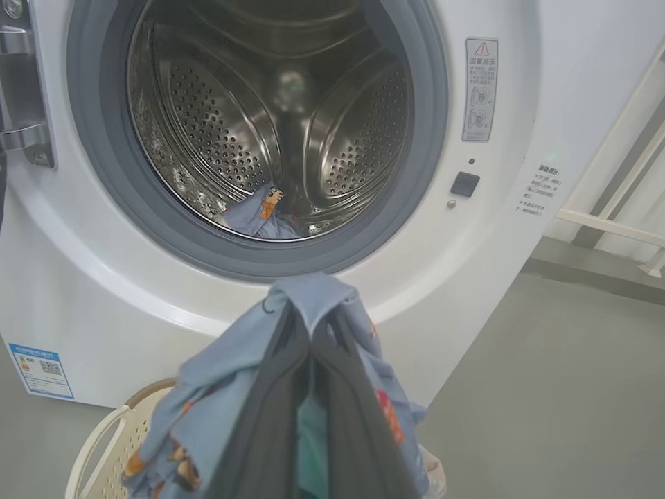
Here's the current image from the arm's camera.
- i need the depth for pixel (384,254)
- Approx. 37.3 cm.
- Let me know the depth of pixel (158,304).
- Approx. 39.0 cm.
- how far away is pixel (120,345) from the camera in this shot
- Approx. 40.8 cm.
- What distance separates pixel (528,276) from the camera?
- Approx. 116.1 cm.
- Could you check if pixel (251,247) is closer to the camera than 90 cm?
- Yes.
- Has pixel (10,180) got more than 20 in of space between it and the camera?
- No.
